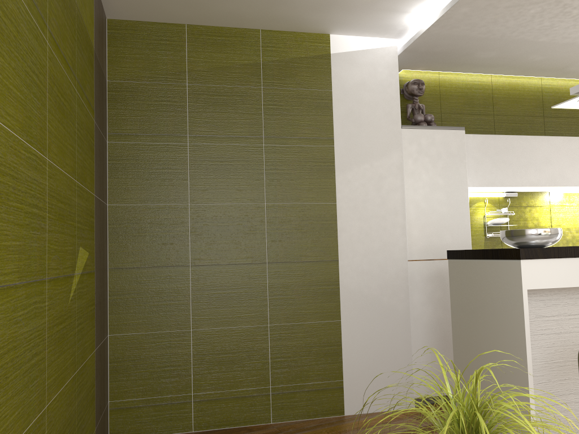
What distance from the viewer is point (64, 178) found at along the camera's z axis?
200cm

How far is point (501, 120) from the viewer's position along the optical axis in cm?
452

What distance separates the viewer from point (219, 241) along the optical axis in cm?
341

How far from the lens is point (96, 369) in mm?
2736

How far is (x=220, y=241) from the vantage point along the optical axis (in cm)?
341

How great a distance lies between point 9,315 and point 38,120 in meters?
0.66

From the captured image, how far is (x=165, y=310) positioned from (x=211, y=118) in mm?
1332

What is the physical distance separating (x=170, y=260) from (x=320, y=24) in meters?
1.95

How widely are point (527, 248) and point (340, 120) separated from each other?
5.66 feet

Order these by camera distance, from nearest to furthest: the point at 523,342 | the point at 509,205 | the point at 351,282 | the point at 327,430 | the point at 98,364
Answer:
the point at 523,342 → the point at 98,364 → the point at 327,430 → the point at 351,282 → the point at 509,205

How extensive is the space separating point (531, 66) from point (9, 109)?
4168 mm

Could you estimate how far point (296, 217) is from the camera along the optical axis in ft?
11.6

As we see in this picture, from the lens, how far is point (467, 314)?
111 inches

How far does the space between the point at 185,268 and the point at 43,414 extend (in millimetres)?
1735

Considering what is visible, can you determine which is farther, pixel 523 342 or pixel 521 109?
pixel 521 109

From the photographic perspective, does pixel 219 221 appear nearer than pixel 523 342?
No

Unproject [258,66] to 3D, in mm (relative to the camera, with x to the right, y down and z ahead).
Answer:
(-219, -1071, 3565)

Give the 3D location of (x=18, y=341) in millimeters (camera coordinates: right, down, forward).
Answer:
(-752, 345, 1393)

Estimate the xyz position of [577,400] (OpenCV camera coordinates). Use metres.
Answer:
(1.50, 0.96, 2.62)

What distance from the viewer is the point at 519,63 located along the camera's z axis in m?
4.17

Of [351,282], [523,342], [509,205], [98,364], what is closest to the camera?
[523,342]

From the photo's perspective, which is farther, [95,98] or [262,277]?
[262,277]

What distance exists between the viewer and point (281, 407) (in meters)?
3.41
